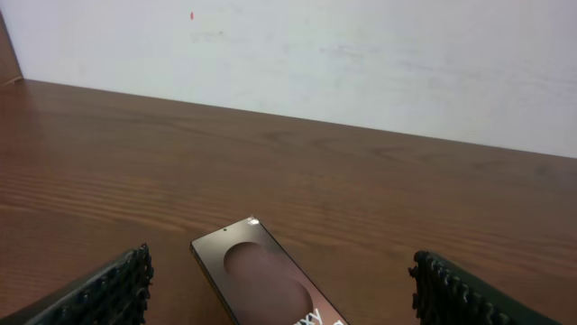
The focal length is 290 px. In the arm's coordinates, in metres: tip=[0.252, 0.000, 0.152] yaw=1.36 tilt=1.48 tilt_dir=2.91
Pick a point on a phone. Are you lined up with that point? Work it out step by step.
Phone: at (269, 294)
Going straight down, the gripper lands: below the picture
Gap right in the picture ~ 0.005 m
Gap up in the picture ~ 0.095 m
Picture right, in the arm's axes = (cos(yaw), sin(yaw)) = (cos(1.36), sin(1.36)) = (0.209, 0.978)
Picture up, in the arm's axes = (-sin(yaw), cos(yaw)) = (-0.978, 0.209)
Move = gap right * picture right + gap up * picture up = 0.005 * (0.209, 0.978) + 0.095 * (-0.978, 0.209) = (-0.092, 0.025) m
Goal = tip + move = (0.252, 0.000) + (-0.092, 0.025) = (0.160, 0.025) m
Length of the move = sqrt((-0.092)**2 + 0.025**2) = 0.095 m
Lined up (within 0.02 m)? 0.095 >= 0.02, so no
